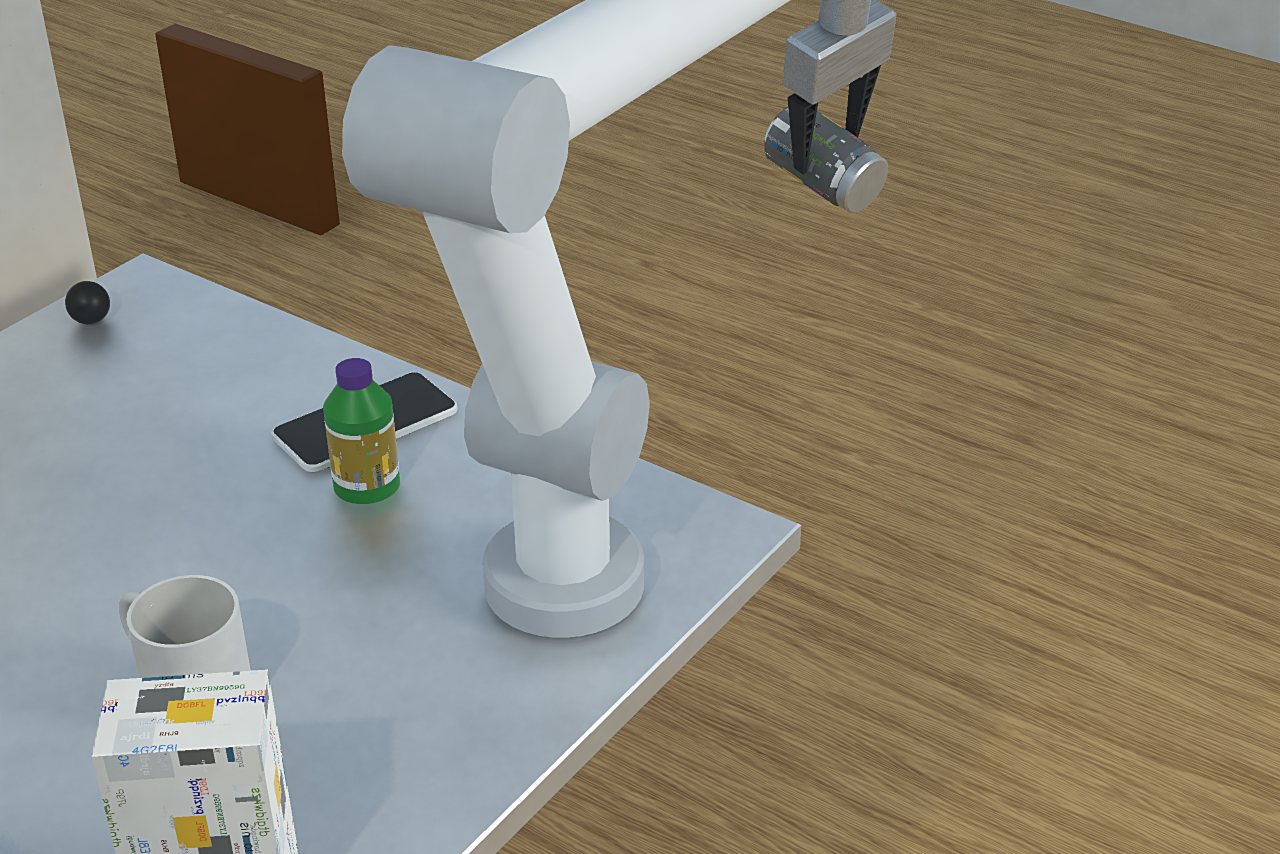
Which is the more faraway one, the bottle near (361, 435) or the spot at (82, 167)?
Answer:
the spot at (82, 167)
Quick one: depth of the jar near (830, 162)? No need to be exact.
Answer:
178cm
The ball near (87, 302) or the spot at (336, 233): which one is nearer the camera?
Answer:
the ball near (87, 302)
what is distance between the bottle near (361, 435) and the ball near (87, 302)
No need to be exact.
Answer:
42cm
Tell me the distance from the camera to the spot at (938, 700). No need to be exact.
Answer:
268cm
